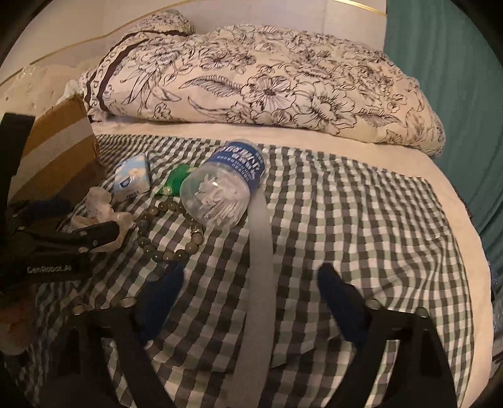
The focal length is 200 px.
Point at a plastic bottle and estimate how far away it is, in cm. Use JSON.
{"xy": [215, 193], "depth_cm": 16.9}
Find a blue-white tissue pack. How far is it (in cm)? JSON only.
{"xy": [131, 183], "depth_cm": 20.8}
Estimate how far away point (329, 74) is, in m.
0.319
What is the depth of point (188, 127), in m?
0.380
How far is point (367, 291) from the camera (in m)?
0.134
